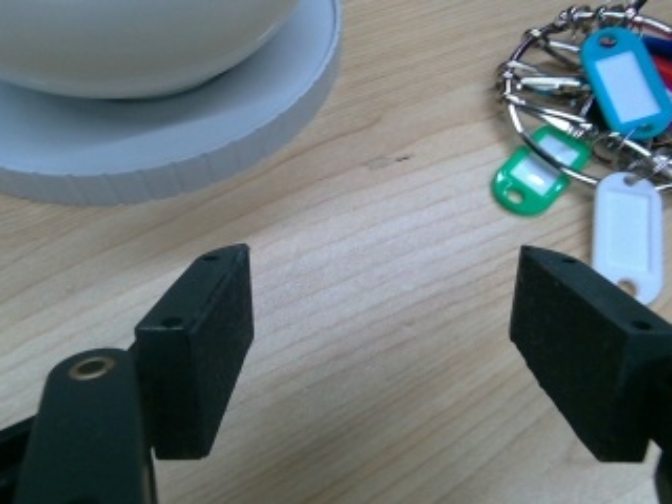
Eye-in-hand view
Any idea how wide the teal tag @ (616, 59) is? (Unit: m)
0.024 metres
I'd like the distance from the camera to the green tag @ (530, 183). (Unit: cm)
16.1 centimetres
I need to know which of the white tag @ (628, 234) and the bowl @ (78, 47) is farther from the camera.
the white tag
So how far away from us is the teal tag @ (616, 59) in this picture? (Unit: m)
0.168 metres
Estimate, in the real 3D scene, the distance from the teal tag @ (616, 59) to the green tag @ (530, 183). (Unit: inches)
2.4 inches
